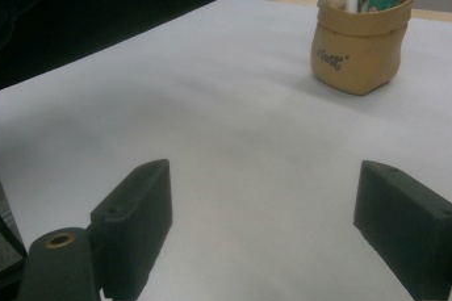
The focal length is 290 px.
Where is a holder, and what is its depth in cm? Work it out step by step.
Position in the image: (356, 54)
Edge pixels: (313, 38), (399, 50)
Size in pixels = √((399 - 313)² + (50 - 38)²) = 87 px
Physical size ≈ 7.7 cm
Distance = focal length · physical size / size in pixels = 290 · 7.7 / 87 = 25.7 cm
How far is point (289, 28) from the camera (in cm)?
43.1
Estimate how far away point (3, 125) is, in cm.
33.6
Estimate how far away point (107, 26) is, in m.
0.825
